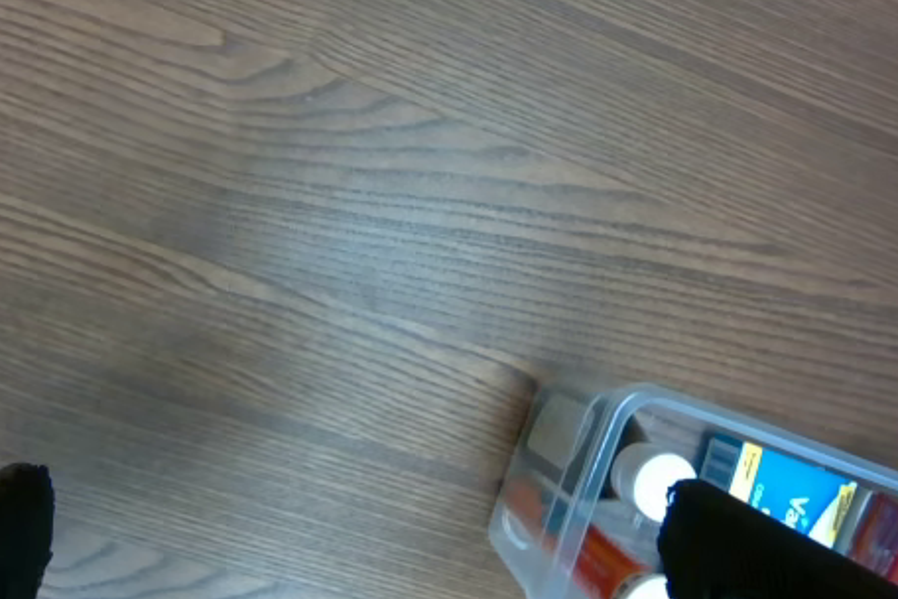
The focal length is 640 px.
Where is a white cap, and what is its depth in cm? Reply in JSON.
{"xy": [648, 469], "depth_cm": 26.9}
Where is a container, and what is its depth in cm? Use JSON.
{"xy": [849, 513], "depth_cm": 37.5}
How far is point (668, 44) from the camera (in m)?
0.393
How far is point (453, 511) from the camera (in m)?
0.376
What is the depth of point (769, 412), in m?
0.408
